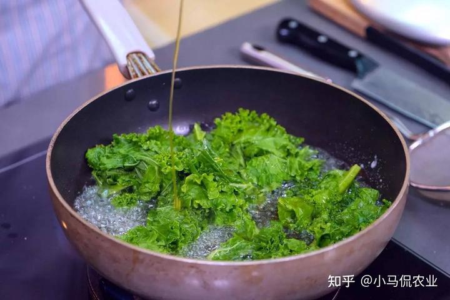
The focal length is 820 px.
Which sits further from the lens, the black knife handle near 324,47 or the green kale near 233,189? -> the black knife handle
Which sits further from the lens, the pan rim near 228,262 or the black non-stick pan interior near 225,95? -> the black non-stick pan interior
